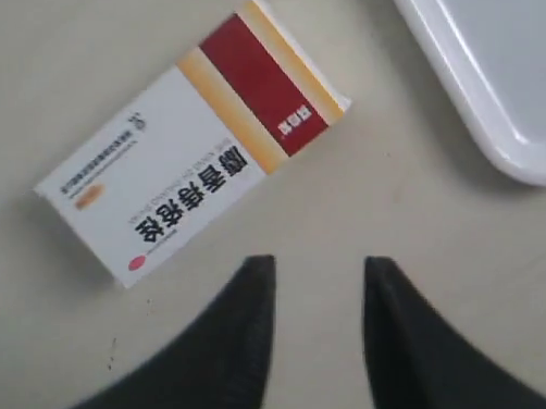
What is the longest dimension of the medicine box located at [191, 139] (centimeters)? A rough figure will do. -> 13
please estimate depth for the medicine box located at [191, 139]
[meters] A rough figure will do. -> 0.22
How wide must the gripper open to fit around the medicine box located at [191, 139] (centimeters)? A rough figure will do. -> 6
